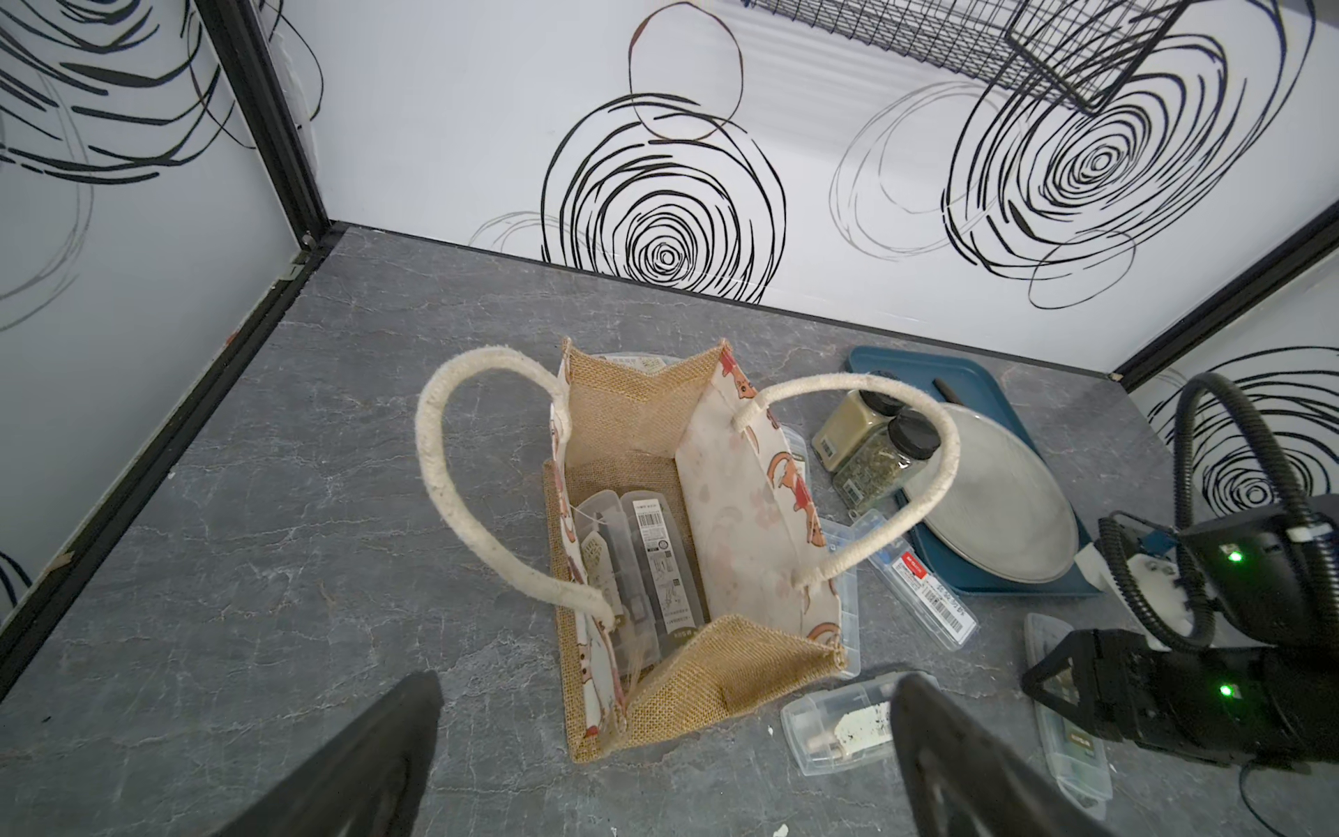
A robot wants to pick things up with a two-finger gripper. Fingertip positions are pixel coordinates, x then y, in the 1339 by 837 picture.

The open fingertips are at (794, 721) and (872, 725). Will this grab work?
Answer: No

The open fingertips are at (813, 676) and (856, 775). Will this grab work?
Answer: Yes

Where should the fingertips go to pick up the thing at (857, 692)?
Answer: [[824, 676], [854, 776]]

